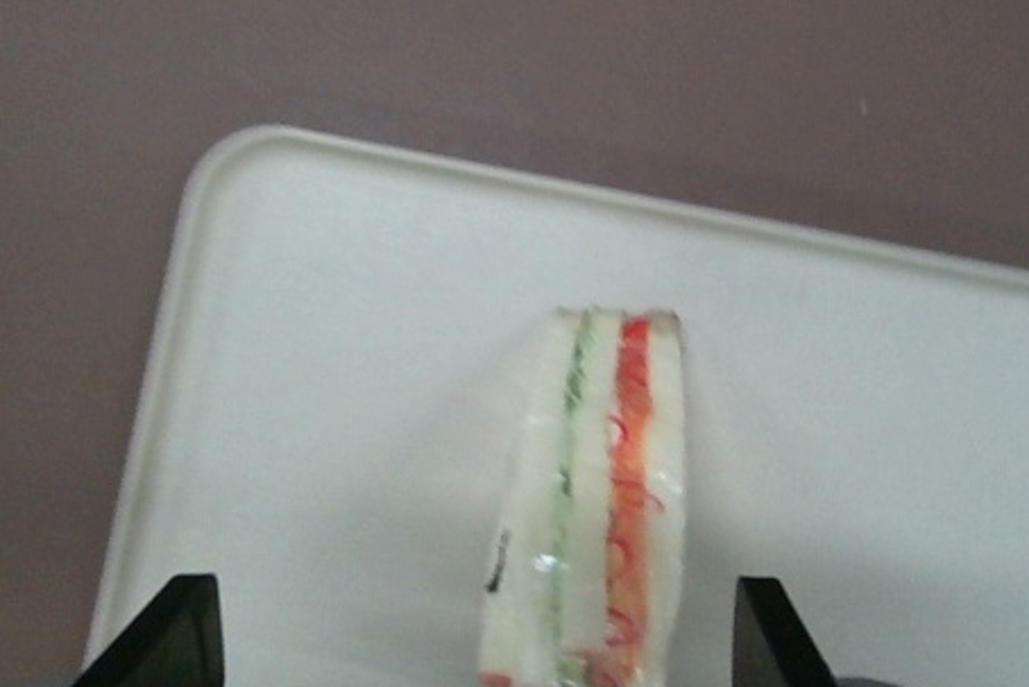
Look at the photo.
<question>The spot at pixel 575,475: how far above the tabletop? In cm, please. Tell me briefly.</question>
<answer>Its height is 5.2cm.</answer>
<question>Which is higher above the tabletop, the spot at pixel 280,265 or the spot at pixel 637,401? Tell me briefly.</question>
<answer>The spot at pixel 637,401 is higher.</answer>
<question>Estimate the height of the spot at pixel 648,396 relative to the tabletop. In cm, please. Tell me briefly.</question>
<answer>Its height is 4.2cm.</answer>
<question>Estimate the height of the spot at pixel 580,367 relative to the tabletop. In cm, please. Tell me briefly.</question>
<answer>It's 3.4cm up.</answer>
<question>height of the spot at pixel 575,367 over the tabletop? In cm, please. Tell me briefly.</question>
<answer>Its height is 3.4cm.</answer>
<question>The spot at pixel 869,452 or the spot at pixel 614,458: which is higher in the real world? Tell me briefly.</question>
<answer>It's the spot at pixel 614,458.</answer>
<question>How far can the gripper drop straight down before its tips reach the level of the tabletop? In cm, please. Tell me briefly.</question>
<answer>The drop is 16.5cm.</answer>
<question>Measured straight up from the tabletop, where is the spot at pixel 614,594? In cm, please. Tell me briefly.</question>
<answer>Its height is 5.9cm.</answer>
